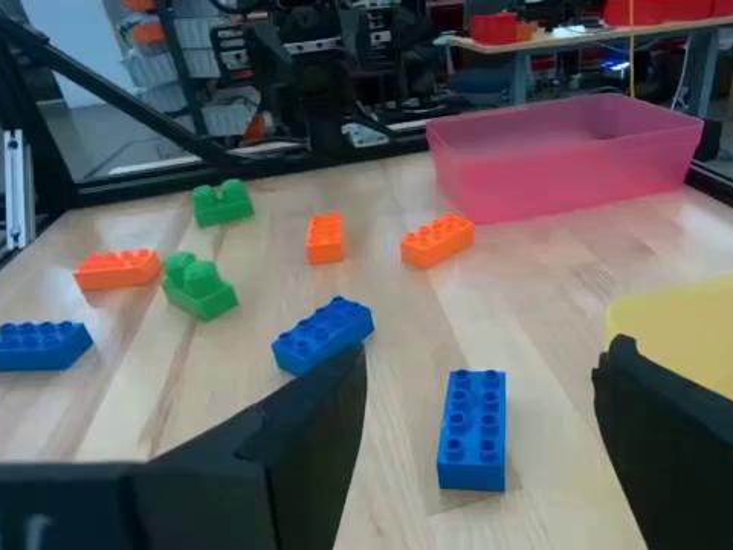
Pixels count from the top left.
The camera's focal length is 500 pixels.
If I crop the image to keep only what lies right of the gripper, will the small blue studded plastic brick at (31, 346) still be in the crop? No.
Which is horizontally closer to the image's left edge, the green block at (200, 292) or the blue block at (472, 456)? The green block.
From the camera's view, which side of the green block at (200, 292) should I push, right or left, to slide it toward the blue block at (472, 456)? Left.
Suppose the blue block at (472, 456) and the green block at (200, 292) traded spots. Would the blue block at (472, 456) then be farther from the camera than the green block at (200, 292)? Yes.
Relative to the blue block at (472, 456), does the small blue studded plastic brick at (31, 346) belong to the background or the foreground of the shot? The background.
